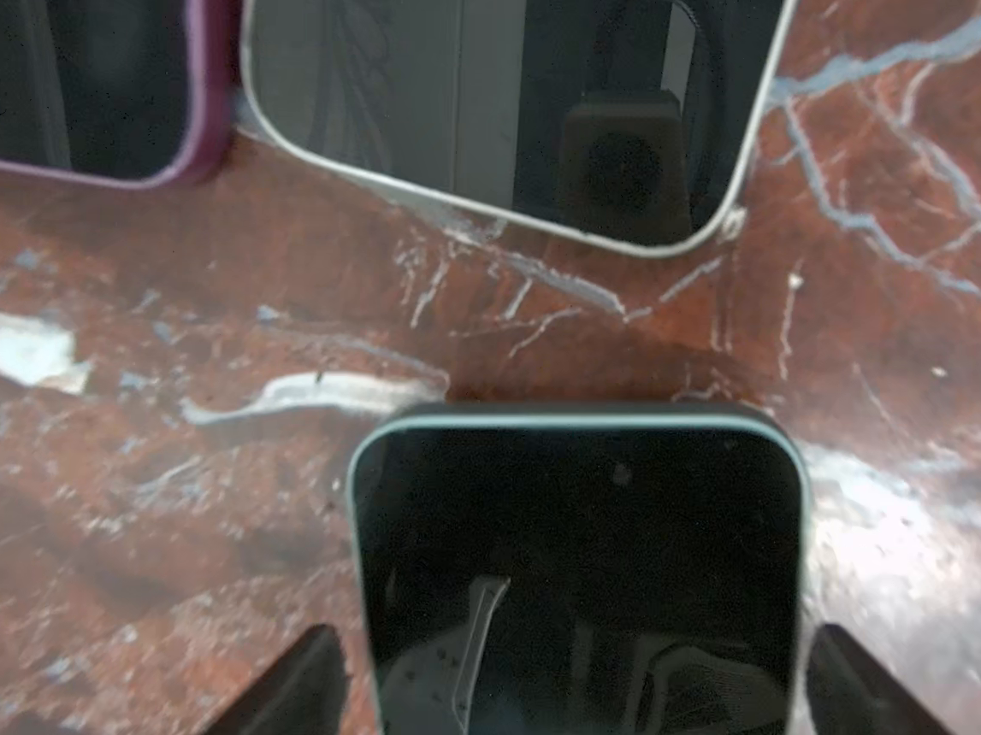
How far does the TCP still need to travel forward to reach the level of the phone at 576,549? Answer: 0.007 m
